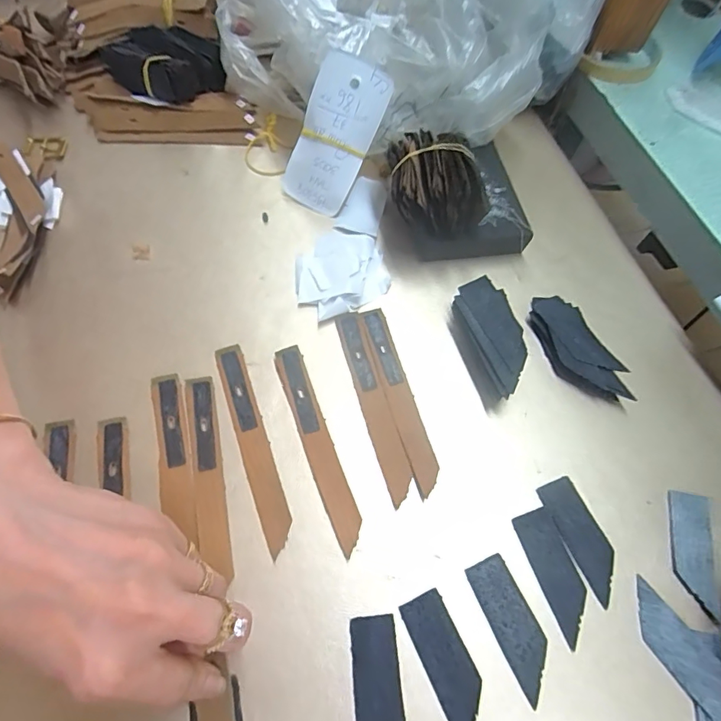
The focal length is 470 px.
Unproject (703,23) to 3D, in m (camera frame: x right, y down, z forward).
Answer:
(0.323, -0.317, 0.447)

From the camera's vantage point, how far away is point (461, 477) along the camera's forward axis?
27.6 cm

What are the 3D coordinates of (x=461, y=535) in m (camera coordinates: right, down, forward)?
(0.056, 0.097, 0.262)

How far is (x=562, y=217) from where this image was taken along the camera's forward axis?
0.375 meters

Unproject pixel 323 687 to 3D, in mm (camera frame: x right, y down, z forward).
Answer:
(-18, 156, 226)

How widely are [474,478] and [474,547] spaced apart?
3.8cm

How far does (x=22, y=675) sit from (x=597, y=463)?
318 mm

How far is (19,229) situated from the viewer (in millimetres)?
323

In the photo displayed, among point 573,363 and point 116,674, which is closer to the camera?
point 116,674

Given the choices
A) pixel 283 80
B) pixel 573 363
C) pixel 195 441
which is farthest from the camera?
pixel 283 80

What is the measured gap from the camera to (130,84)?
1.280 ft

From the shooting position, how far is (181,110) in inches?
15.30

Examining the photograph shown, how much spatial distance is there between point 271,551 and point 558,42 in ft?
1.375

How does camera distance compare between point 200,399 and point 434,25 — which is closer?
point 200,399

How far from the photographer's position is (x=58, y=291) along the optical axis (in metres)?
0.316

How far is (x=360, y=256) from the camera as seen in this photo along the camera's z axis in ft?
1.103

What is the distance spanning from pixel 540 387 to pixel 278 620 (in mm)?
206

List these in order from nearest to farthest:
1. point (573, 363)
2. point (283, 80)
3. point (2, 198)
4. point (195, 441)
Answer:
point (195, 441)
point (573, 363)
point (2, 198)
point (283, 80)

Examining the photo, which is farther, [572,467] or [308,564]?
[572,467]

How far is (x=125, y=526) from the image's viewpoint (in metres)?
0.189

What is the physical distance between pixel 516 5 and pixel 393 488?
0.347 meters

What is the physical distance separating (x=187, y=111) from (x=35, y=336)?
21.9 cm

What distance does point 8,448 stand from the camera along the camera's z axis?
190mm
